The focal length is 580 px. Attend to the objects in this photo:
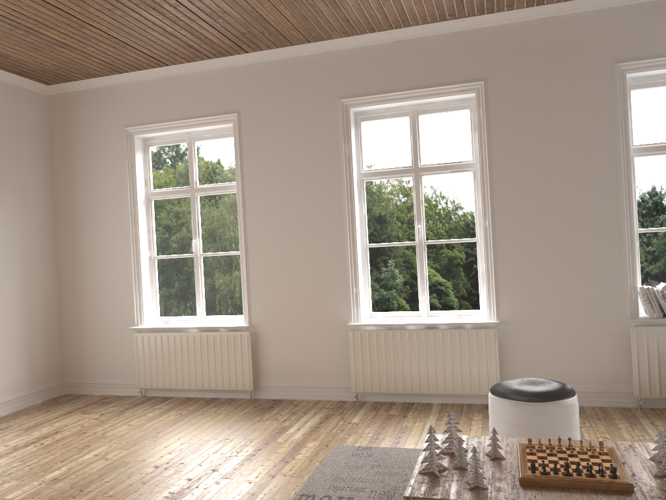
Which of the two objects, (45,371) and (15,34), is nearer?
(15,34)

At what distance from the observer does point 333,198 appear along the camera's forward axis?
16.4 ft

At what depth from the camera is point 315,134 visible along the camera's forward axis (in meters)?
5.04

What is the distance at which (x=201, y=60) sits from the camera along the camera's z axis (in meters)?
5.24

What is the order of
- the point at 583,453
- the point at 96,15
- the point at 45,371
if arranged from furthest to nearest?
the point at 45,371 → the point at 96,15 → the point at 583,453

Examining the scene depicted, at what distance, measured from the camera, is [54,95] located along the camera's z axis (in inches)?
229

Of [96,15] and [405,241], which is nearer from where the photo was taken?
[96,15]

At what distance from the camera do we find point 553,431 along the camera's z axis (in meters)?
3.25

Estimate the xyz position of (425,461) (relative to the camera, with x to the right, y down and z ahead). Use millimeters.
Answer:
(411, 938, 2556)

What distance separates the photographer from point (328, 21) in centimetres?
452

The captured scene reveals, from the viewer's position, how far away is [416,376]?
187 inches

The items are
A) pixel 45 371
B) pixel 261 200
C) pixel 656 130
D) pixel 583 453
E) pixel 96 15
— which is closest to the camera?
pixel 583 453

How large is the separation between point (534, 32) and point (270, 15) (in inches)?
81.0

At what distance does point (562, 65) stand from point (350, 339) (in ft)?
9.06

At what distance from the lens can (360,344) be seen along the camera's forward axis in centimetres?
487

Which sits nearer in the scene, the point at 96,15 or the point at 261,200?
the point at 96,15

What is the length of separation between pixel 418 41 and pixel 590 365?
2929 mm

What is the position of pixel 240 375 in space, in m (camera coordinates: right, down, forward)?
(-0.84, 1.13, 5.20)

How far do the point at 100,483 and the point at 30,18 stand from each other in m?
3.24

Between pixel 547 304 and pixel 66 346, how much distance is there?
4.60 metres

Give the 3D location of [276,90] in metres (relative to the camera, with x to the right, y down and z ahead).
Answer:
(-0.51, -1.42, 5.14)

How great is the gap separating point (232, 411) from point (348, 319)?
1237 mm

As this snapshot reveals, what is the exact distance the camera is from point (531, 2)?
436cm
